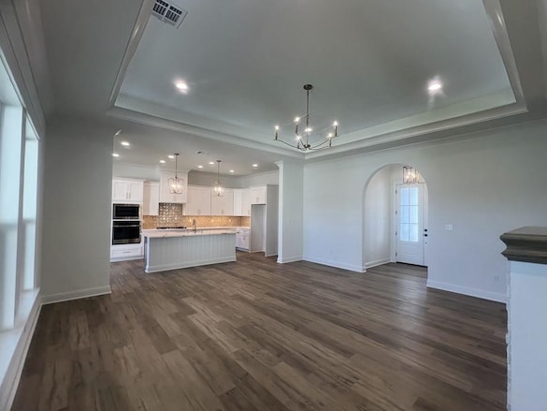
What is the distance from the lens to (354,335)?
9.12 ft

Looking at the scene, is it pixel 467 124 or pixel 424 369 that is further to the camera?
pixel 467 124

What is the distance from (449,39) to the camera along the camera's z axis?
2477mm

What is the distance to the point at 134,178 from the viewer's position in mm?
7609

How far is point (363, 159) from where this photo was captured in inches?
229

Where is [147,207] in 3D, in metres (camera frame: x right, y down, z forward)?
(-3.91, 0.07, 7.77)

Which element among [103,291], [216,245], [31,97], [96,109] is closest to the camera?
[31,97]

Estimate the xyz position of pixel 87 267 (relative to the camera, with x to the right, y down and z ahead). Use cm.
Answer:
(-302, 101, 406)

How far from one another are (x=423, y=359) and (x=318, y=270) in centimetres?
364

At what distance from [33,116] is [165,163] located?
4.61m

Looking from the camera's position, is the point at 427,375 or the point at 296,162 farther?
the point at 296,162

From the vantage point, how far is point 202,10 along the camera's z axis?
220 cm

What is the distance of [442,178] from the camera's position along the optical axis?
4615mm

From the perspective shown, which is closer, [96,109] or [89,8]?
[89,8]

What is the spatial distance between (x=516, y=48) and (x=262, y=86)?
8.62 ft

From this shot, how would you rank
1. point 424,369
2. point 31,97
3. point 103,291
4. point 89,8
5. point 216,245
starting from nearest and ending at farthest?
point 89,8
point 424,369
point 31,97
point 103,291
point 216,245

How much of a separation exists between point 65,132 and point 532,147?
23.6 feet

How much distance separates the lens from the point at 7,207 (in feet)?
7.65

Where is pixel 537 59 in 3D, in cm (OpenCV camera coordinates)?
(240, -133, 223)

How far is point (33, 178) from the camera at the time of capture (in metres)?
3.13

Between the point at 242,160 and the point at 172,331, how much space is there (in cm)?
471

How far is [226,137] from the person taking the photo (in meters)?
4.89

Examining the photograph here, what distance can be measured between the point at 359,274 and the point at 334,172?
2.62m
